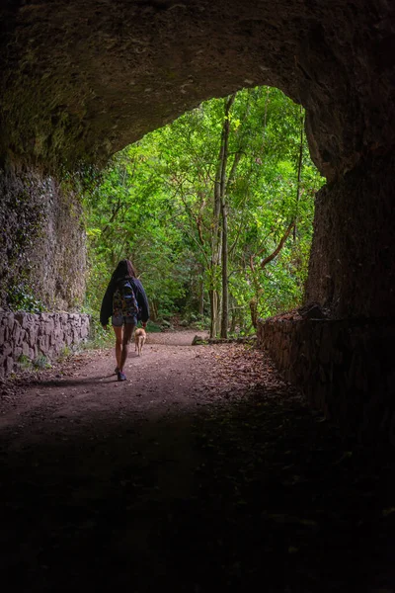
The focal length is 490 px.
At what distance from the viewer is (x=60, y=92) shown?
28.8ft

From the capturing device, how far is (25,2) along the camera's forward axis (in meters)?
5.66

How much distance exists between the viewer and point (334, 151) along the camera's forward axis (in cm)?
672

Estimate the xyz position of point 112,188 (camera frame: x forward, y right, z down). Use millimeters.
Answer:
(16734, -2889, -3657)

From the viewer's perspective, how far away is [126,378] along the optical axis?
7.97 meters

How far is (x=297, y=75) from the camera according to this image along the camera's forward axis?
7.44m

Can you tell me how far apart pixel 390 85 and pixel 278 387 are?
390cm

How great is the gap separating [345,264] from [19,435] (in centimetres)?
418

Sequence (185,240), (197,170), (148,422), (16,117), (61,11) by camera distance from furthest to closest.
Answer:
(185,240) > (197,170) > (16,117) > (61,11) > (148,422)

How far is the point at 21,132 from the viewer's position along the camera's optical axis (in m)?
8.66

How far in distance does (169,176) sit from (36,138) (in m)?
9.33

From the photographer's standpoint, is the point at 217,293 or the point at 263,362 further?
the point at 217,293

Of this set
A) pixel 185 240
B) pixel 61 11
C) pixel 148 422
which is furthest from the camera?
pixel 185 240

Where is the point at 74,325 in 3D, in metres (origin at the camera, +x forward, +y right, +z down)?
(11.59, -2.88, 0.68)

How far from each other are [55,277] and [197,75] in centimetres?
519

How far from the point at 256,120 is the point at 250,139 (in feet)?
2.05

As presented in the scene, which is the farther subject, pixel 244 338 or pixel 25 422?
pixel 244 338

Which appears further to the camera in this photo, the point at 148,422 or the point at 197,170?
the point at 197,170

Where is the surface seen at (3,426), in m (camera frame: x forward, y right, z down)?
(4.87, -1.91, 1.28)

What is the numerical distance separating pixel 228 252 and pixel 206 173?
280 cm

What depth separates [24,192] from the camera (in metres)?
9.01

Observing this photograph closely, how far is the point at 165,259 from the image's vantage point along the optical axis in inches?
1014

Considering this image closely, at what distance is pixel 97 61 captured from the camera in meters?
8.11
